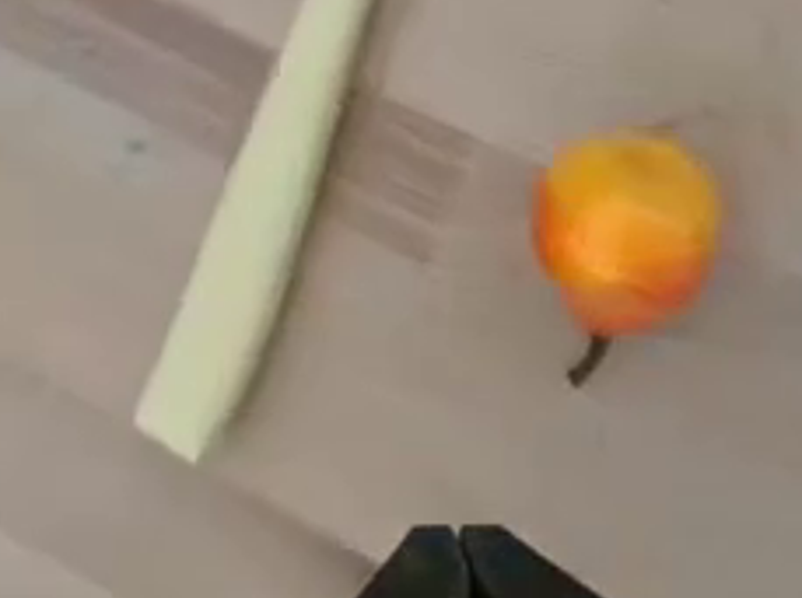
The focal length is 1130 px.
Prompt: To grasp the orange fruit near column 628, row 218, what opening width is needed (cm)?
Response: 3 cm

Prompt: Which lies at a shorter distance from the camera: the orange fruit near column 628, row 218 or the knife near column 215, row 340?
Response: the orange fruit

